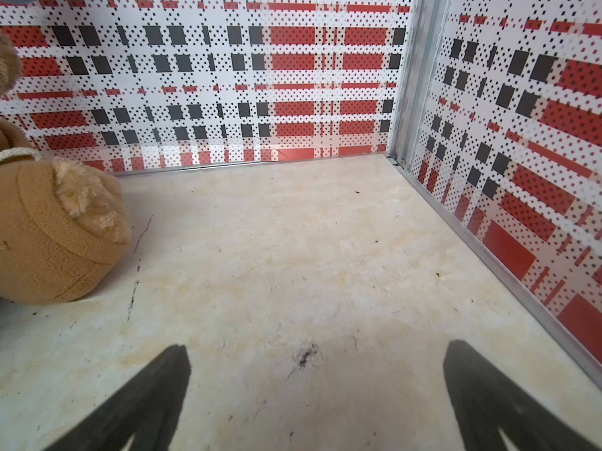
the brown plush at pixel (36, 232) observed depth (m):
0.192
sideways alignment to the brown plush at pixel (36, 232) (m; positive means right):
-0.201
